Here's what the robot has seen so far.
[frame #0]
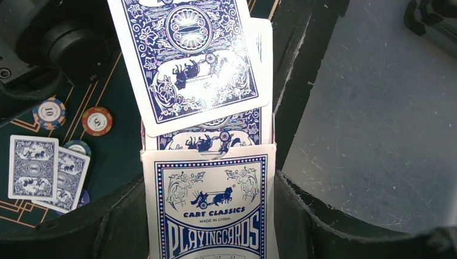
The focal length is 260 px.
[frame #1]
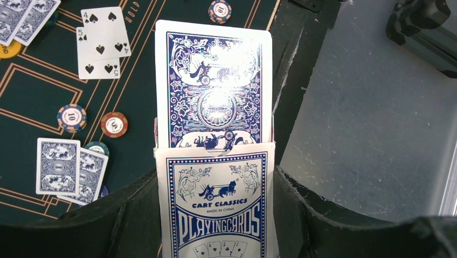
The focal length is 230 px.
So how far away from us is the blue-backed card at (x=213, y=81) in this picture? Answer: 12.2 cm
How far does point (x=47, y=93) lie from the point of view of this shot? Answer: 36.4 cm
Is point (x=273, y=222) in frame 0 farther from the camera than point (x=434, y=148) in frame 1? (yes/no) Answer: No
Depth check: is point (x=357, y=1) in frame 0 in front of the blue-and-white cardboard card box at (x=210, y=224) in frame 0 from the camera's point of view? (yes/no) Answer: No
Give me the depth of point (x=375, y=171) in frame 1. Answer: 48.3 cm
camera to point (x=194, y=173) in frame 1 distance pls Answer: 11.9 cm
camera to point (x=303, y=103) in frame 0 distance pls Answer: 45.0 cm
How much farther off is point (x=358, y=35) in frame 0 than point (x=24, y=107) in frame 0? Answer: 28.1 cm
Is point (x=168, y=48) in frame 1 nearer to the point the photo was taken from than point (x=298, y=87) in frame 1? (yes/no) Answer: Yes
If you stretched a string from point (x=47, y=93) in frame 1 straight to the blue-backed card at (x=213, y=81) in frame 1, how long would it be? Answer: 37.4 cm
